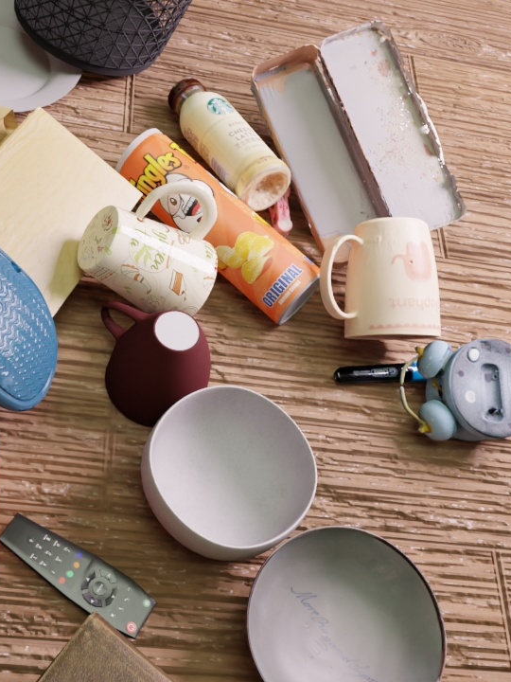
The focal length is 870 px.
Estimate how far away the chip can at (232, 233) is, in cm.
80.5
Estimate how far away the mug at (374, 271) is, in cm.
77.2
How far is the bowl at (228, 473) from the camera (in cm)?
68.0
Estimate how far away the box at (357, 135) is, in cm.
84.2
